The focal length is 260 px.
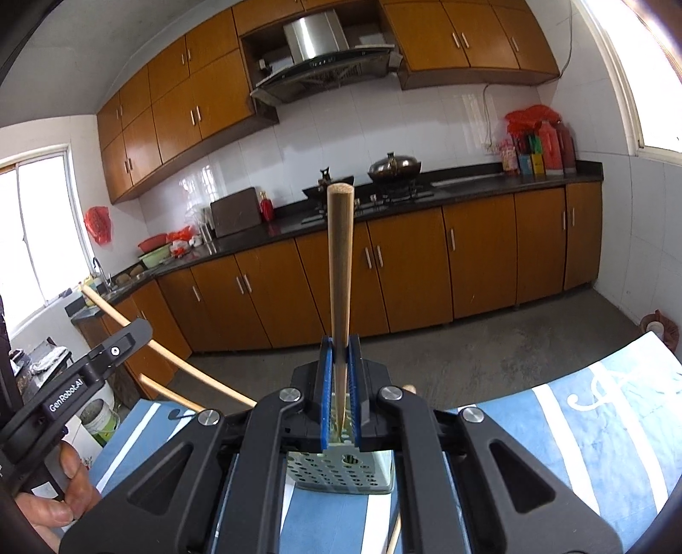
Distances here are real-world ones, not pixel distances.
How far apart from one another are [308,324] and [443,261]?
0.83 meters

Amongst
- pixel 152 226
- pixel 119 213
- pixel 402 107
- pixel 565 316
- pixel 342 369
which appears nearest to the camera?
pixel 342 369

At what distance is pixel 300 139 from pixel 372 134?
0.49 meters

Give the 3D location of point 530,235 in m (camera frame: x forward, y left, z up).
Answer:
(1.130, -1.013, 0.219)

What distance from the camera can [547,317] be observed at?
3.860ft

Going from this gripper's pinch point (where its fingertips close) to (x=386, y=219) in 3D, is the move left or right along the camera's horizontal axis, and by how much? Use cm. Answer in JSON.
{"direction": "right", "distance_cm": 21.7}

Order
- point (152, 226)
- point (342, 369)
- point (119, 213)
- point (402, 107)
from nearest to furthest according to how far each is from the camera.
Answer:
point (342, 369)
point (402, 107)
point (119, 213)
point (152, 226)

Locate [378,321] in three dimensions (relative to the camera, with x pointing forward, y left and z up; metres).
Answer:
(1.458, -0.213, -0.253)

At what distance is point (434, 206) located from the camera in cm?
116.5

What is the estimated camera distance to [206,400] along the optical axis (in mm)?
1300

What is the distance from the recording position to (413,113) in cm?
145.3

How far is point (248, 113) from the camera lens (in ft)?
4.08

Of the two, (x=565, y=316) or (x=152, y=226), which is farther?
(x=152, y=226)

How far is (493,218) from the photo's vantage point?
113.4 centimetres

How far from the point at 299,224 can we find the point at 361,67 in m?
1.02

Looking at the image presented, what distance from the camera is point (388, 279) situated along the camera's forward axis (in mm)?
1343

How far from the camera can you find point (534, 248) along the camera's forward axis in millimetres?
1153

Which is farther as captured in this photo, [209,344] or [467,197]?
[209,344]

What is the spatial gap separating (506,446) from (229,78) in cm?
181.8

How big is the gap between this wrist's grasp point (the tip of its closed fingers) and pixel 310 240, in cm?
120.4

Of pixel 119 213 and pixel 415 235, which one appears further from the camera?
pixel 119 213

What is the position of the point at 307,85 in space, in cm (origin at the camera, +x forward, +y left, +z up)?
(128.0, 20.1, 115.6)

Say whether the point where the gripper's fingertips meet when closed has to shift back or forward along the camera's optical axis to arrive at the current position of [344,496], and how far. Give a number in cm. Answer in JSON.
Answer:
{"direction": "forward", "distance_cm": 11.6}

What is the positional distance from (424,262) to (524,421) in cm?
107.1

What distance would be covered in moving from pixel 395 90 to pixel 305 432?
74.55 inches

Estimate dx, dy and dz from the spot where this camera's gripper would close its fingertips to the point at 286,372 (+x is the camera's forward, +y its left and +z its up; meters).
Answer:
(1.332, 0.323, -0.528)

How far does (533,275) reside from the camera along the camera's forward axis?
3.977ft
